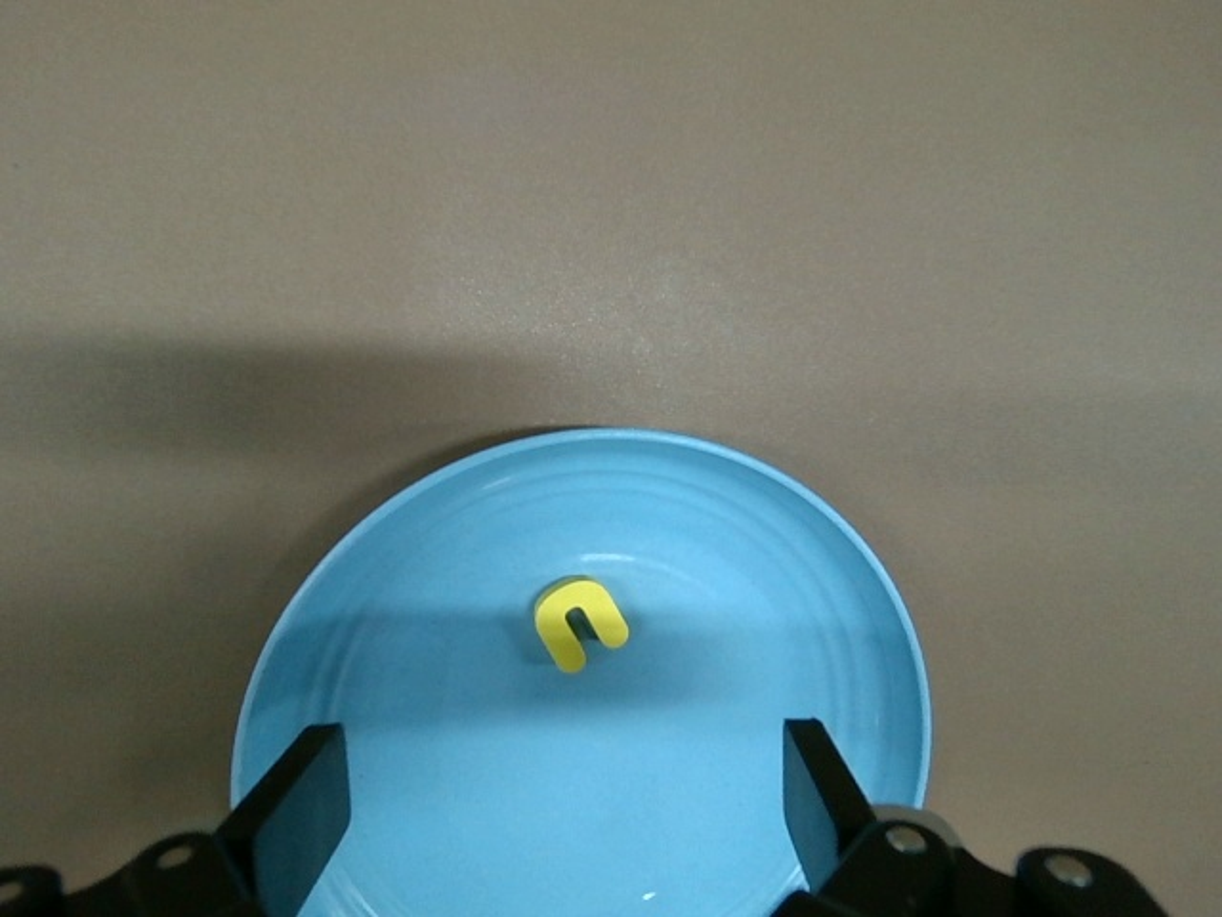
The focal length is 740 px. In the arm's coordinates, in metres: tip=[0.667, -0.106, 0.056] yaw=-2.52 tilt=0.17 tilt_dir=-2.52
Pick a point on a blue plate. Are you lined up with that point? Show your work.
Blue plate: pixel (382, 648)
Going straight down, the gripper lands at: (547, 650)
Offset right in the picture: about -0.046 m
Offset up in the picture: about 0.002 m
Picture right, in the arm's axes = (cos(yaw), sin(yaw)) = (cos(-2.52), sin(-2.52)) = (-0.813, -0.582)
Picture up, in the arm's axes = (-sin(yaw), cos(yaw)) = (0.582, -0.813)
Move = offset right * picture right + offset up * picture up = -0.046 * (-0.813, -0.582) + 0.002 * (0.582, -0.813) = (0.039, 0.025) m
Target = tip + move = (0.667, -0.106) + (0.039, 0.025) = (0.706, -0.081) m
Distance to move = sqrt(0.039^2 + 0.025^2) = 0.046 m
Lined up (within 0.02 m)? 0.046 >= 0.02, so no
